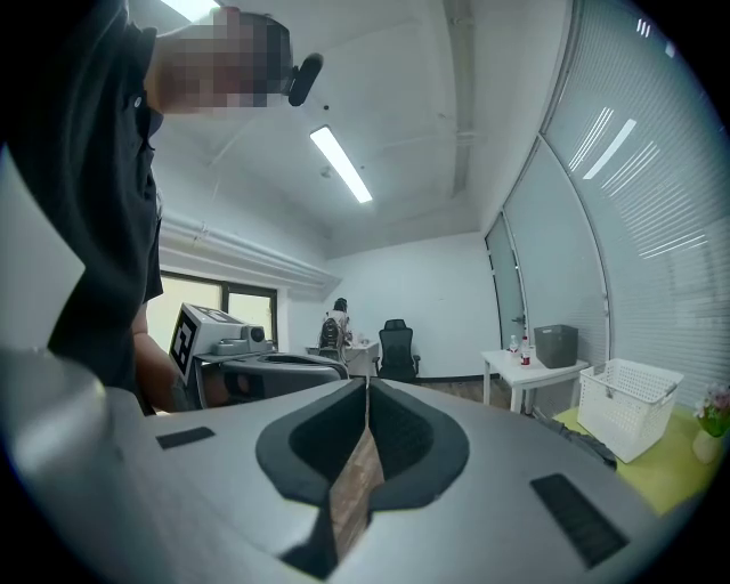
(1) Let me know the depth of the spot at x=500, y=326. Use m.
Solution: About 2.25 m
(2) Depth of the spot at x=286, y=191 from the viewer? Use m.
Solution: About 2.39 m
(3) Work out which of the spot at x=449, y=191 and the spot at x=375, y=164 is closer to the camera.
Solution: The spot at x=375, y=164
